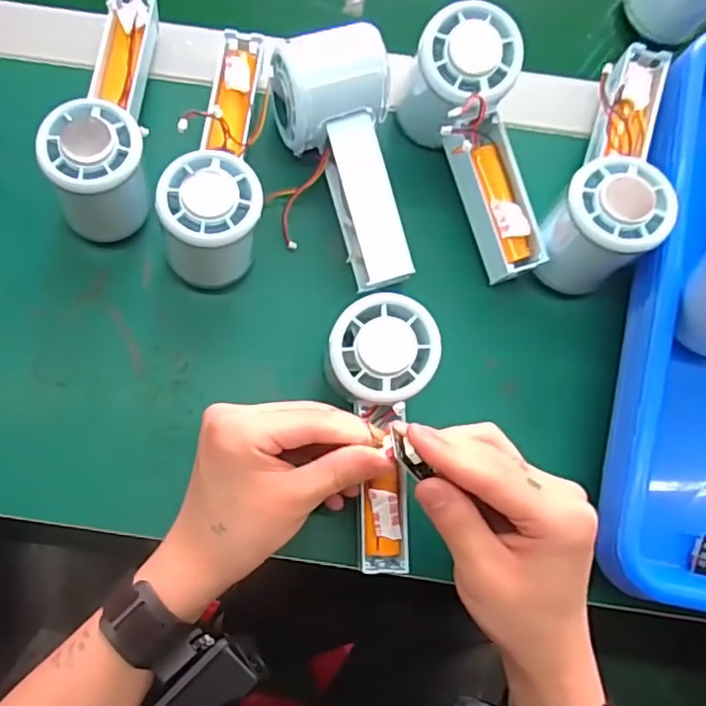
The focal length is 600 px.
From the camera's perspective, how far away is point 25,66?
398 millimetres

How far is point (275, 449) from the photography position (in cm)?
29.2

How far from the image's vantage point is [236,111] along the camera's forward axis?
1.249 feet

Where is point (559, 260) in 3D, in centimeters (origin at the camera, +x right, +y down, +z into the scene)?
(11.5, -5.1, 39.9)

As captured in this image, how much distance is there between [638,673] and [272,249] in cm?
112.3

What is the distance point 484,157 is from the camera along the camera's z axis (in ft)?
1.32

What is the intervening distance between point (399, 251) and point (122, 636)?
27.2cm

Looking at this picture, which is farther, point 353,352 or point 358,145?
point 358,145

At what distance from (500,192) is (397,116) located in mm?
88

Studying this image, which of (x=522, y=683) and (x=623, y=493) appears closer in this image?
(x=522, y=683)

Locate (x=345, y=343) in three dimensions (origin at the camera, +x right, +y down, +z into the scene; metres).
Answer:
(-0.007, -0.004, 0.331)

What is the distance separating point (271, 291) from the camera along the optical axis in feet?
1.28

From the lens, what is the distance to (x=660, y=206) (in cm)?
38.4

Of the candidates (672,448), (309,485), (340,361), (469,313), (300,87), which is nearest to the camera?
(309,485)

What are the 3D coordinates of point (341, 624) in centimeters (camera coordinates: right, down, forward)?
(-1.9, 38.1, 81.2)

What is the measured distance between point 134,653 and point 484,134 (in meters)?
0.36

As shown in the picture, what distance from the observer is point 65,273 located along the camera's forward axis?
1.213 feet

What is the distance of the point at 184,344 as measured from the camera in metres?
0.37

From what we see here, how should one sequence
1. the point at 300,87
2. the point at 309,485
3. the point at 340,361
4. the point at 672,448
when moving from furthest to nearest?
the point at 672,448 → the point at 300,87 → the point at 340,361 → the point at 309,485

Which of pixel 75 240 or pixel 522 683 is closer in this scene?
pixel 522 683

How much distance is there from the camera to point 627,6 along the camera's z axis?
49.1 centimetres

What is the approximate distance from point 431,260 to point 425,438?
161 millimetres

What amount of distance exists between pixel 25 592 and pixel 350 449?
32.2cm
